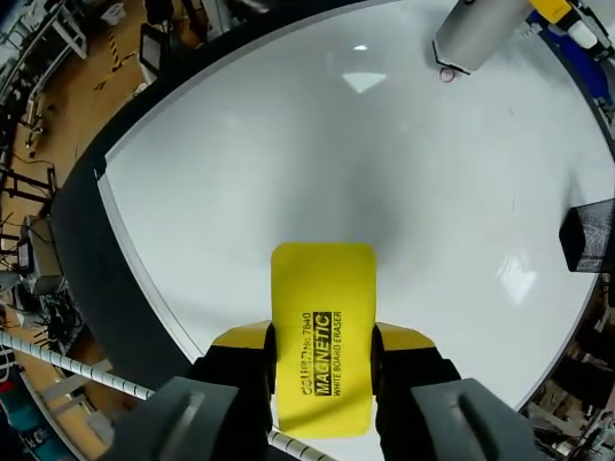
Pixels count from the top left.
(1) i need the depth for the surface at (302,40)
No need to be exact.
Solution: about 8 inches
(2) For this image, determine the depth of the surface at (243,259). No need to be exact.
Solution: about 7 inches
(3) Tell me the distance between the camera and the surface at (510,315). No need to be exact.
Solution: about 7 inches
(4) What distance separates the surface at (322,181) from the camera? No need to be exact.
Solution: about 7 inches
(5) Which is nearer to the camera, would you say: the surface at (279,190) or the surface at (154,55)?
Solution: the surface at (279,190)
(6) What's the range from the camera to the surface at (364,331)? No need to be exact.
Solution: about 4 inches
